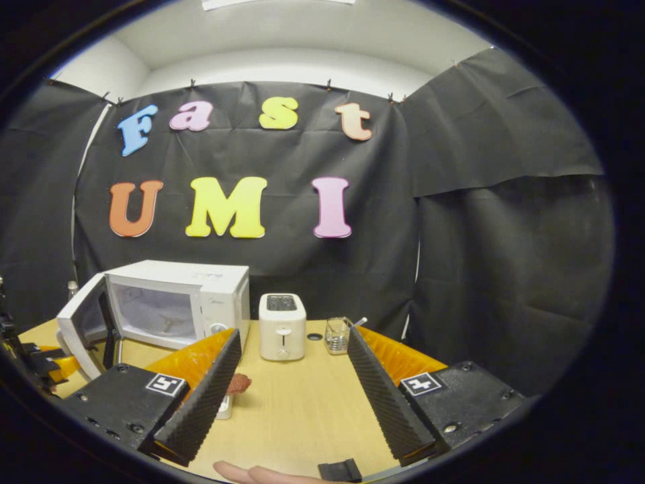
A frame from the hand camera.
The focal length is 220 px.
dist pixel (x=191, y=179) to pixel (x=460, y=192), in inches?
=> 45.9 in.
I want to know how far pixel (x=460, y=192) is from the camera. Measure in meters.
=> 0.717 m.
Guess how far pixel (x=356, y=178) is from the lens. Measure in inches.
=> 37.3 in.
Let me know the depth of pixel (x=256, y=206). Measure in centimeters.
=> 89.1 cm.
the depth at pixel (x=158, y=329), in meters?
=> 0.467 m.
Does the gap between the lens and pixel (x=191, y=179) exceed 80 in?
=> No.
